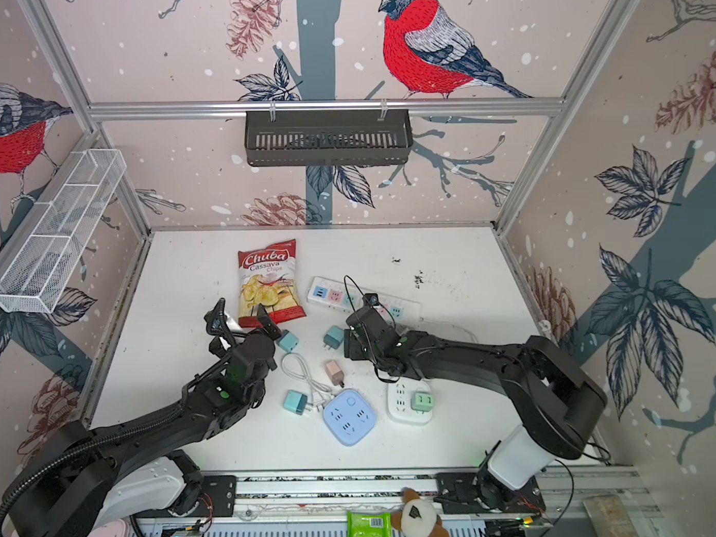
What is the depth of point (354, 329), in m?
0.732
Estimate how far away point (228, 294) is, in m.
1.070
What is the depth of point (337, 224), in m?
1.272
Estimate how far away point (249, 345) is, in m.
0.636
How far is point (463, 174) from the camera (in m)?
1.132
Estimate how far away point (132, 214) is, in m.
1.202
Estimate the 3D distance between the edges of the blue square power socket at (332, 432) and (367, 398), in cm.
10.6
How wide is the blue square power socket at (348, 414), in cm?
10.3
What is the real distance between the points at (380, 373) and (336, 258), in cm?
37.2
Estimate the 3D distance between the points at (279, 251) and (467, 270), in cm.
56.5
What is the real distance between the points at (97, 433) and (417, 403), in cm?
60.7
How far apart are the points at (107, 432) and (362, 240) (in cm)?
89.2
